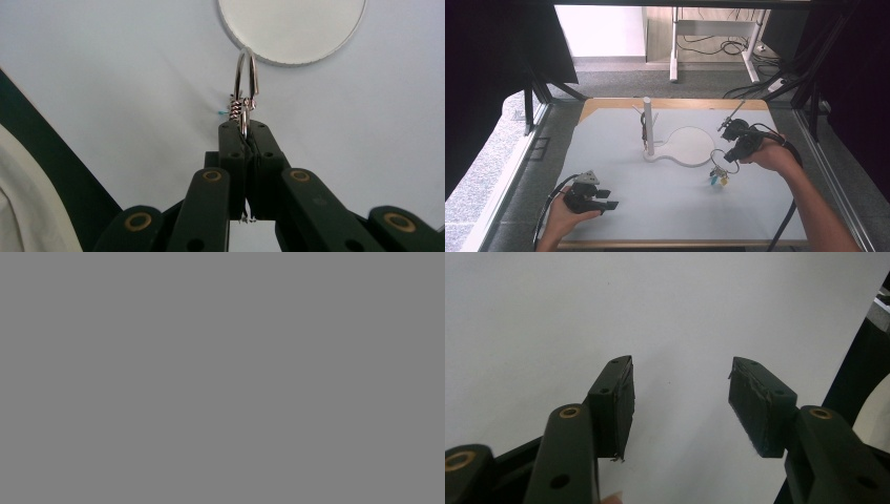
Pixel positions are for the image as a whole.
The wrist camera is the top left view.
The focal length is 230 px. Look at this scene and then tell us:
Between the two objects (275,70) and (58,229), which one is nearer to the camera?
(275,70)

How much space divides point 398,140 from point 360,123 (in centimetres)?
5.2

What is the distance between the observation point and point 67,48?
262mm

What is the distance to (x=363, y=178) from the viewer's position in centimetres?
27.6

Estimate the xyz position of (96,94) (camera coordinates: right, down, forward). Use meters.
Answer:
(-0.146, -0.037, 0.265)

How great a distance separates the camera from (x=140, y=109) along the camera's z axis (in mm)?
267

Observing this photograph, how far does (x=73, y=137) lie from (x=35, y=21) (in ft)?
0.458

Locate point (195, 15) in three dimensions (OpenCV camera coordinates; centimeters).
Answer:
(-3.2, -12.8, 26.3)

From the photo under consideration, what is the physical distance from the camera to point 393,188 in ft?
0.912

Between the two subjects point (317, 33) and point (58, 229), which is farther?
point (58, 229)

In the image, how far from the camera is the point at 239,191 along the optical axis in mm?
82

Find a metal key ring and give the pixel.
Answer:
[244,79]

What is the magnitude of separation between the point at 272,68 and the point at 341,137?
0.389 feet

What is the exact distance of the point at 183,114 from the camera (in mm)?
268

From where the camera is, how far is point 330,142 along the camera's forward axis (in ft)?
0.896

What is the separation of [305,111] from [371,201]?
0.455ft

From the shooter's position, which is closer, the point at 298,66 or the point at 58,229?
the point at 298,66

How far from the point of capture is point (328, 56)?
0.879 feet
